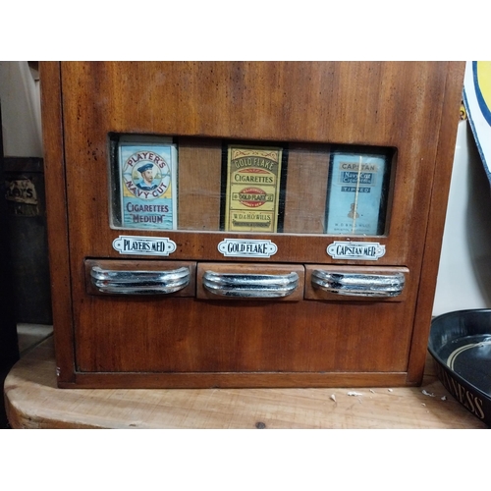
the drawer seen at (x=139, y=277) to the label reading gold flake seen at (x=252, y=189) straight line = 4.8 inches
foreground pick, the point at (x=472, y=87) vs the label reading gold flake seen at (x=252, y=189) = The label reading gold flake seen at (x=252, y=189)
true distance the point at (x=111, y=247) to the enamel name plate seen at (x=143, y=245) = 1.1 inches
the drawer seen at (x=139, y=277) depth value = 17.5 inches
the enamel name plate seen at (x=143, y=245) camera range = 17.7 inches
the point at (x=92, y=301) depth = 17.9 inches
the point at (x=111, y=247) z distance from camera = 17.6 inches
the point at (x=164, y=171) range from camera = 17.8 inches
